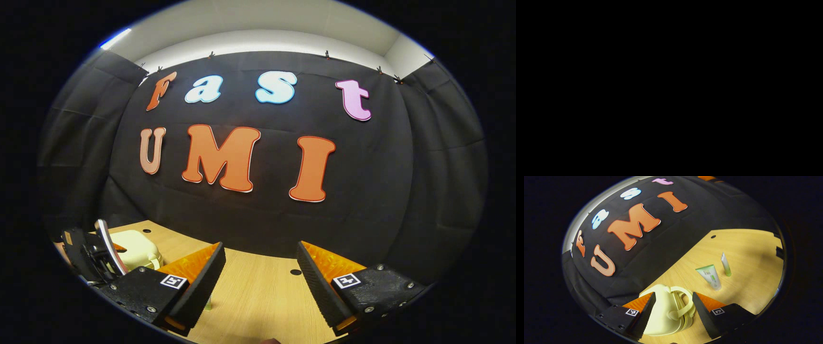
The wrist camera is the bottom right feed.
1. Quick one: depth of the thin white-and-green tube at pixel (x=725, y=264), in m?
0.212 m.
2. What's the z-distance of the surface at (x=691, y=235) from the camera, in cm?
59.0 cm.
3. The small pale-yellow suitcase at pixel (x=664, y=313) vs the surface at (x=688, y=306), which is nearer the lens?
The small pale-yellow suitcase at pixel (x=664, y=313).
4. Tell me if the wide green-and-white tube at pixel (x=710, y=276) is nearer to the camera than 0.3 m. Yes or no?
Yes.
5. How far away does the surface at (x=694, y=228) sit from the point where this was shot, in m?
0.578 m.
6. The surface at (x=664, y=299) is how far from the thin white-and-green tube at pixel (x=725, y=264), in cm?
25.2 cm.
